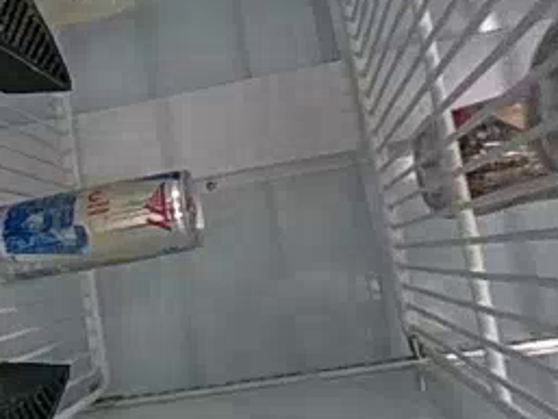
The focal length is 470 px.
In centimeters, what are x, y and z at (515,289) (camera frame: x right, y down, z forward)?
(21.3, 7.3, 44.0)

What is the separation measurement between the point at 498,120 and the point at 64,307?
386mm

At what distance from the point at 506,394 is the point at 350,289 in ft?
0.69

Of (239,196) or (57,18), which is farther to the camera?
(239,196)

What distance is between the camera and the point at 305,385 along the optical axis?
380mm

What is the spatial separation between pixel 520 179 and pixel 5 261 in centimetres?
30.3

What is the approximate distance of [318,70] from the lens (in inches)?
17.44

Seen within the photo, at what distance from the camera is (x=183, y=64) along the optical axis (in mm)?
470

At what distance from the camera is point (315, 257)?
0.45 m

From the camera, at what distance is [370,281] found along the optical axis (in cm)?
44.5

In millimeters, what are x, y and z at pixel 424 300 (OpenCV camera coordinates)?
(127, 81, 424)

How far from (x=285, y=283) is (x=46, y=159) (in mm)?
257

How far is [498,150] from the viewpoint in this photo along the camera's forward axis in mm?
189

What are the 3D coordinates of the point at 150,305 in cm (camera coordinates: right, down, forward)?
(-12.5, 9.3, 44.6)

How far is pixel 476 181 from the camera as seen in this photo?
0.877 ft

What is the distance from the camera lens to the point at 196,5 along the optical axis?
1.548 feet

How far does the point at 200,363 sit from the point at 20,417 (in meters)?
0.32

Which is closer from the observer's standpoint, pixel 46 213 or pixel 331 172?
pixel 46 213

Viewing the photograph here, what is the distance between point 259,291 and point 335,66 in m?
0.22

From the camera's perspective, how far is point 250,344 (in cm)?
44.1

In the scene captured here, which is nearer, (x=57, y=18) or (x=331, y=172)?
(x=57, y=18)
